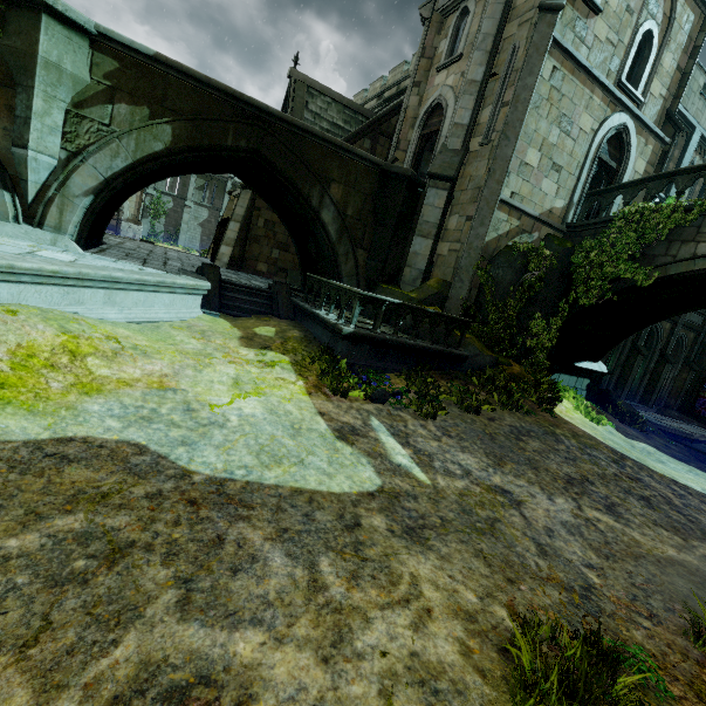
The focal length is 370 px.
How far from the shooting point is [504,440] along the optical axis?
7613 mm

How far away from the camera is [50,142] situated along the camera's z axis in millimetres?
8588

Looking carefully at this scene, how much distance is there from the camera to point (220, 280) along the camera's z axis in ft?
38.2

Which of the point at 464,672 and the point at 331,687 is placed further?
the point at 464,672

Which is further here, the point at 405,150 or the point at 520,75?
the point at 405,150

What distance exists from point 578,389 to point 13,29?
62.3 feet

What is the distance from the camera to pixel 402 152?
1593 centimetres

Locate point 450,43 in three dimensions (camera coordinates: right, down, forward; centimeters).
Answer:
(377, -1200, 1434)

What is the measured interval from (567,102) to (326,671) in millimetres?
15098

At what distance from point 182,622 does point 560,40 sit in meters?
15.2

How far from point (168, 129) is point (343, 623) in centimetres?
1106

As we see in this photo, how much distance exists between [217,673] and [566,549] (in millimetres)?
4514

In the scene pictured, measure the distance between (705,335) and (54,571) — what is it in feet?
101

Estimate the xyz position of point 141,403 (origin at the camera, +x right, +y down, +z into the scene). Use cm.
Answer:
(-284, 67, 509)

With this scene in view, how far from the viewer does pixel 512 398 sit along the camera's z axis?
912cm

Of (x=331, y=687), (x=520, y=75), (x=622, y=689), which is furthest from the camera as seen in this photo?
(x=520, y=75)

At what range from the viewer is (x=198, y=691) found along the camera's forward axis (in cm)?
219

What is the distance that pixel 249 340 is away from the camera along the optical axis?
9.18 meters

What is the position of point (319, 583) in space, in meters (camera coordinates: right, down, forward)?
(-0.28, 1.89, 3.10)

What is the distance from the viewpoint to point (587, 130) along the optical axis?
40.0 feet

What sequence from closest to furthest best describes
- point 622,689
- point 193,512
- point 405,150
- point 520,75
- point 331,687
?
1. point 331,687
2. point 622,689
3. point 193,512
4. point 520,75
5. point 405,150

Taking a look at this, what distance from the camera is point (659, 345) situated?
21.0 metres

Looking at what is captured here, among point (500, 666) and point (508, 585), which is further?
point (508, 585)
